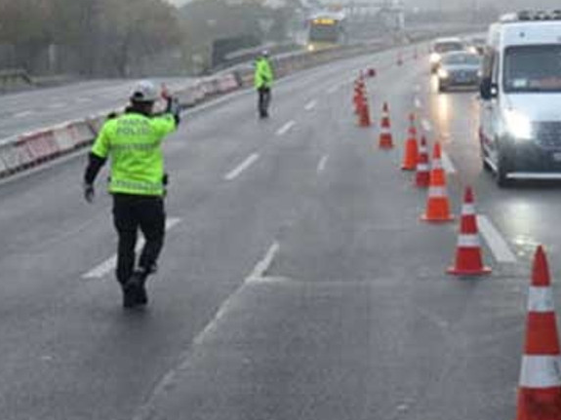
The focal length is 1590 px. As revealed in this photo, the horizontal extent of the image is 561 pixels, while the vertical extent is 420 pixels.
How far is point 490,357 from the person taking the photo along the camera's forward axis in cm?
1030

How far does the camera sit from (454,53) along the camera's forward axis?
58.6m

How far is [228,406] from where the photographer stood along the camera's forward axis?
897 centimetres

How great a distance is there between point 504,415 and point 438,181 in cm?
1007

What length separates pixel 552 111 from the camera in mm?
22326

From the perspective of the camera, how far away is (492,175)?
80.7ft

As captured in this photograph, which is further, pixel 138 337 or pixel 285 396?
pixel 138 337

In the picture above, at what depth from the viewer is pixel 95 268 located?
15287 millimetres

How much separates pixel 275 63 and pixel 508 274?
6390 centimetres

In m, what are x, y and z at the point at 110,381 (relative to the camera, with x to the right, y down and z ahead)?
(-1.04, 1.05, 9.78)

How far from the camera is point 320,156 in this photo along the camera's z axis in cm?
2949

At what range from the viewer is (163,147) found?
104 feet

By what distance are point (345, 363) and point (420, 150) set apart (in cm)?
1698

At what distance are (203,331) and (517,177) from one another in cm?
1180

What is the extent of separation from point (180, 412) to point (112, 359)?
1.78m

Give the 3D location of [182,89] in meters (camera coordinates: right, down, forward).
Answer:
(-3.27, -4.05, 53.25)

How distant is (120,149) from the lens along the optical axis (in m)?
12.6

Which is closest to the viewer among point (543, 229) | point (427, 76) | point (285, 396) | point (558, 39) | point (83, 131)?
point (285, 396)

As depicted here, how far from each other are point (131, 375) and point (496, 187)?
535 inches

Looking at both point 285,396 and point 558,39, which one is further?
point 558,39

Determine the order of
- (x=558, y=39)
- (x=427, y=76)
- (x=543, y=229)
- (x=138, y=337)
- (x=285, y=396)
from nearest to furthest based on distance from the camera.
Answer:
(x=285, y=396)
(x=138, y=337)
(x=543, y=229)
(x=558, y=39)
(x=427, y=76)

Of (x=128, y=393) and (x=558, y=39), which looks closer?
(x=128, y=393)

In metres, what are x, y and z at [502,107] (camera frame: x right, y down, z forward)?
(3.19, -1.47, 22.85)
